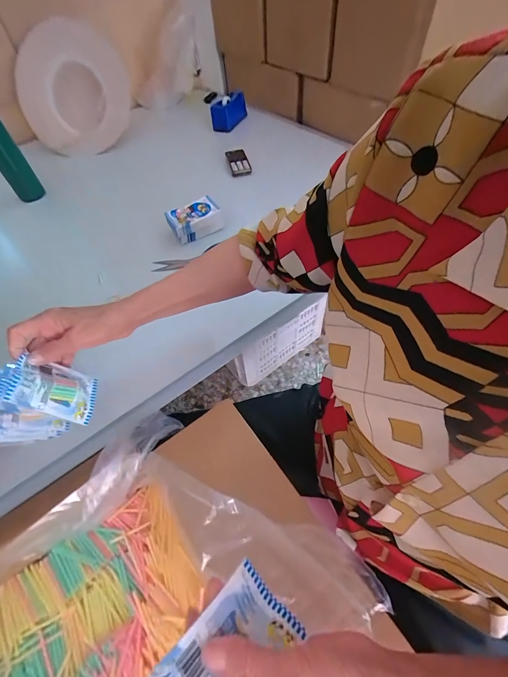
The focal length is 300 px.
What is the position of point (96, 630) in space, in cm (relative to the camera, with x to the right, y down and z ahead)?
(-18.2, 33.7, 34.6)

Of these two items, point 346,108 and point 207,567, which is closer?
point 207,567

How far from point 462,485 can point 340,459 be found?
15.1cm

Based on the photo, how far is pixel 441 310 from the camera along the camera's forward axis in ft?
0.686

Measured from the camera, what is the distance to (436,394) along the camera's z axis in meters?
0.212

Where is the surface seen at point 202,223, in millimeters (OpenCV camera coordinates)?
(-111, -248, 649)

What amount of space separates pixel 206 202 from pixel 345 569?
2.233 ft

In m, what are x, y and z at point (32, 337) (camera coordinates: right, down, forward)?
(-0.252, -0.001, 0.343)

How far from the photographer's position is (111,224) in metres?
1.219

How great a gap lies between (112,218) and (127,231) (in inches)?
3.17

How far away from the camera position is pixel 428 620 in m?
0.396

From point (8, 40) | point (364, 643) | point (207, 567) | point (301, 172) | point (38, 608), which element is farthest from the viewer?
point (301, 172)

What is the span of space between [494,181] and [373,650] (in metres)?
0.301

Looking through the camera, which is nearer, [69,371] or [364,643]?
[364,643]

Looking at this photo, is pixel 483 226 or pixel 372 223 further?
pixel 372 223

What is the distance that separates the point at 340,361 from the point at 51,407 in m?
0.324

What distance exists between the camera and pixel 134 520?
416mm

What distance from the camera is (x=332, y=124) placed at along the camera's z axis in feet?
3.617

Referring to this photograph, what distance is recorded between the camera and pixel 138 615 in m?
0.350

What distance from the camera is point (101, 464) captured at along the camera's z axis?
370mm

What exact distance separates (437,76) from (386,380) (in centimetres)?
19.8

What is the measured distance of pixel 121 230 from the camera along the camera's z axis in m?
1.252

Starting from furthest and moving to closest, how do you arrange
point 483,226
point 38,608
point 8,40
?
point 8,40, point 38,608, point 483,226
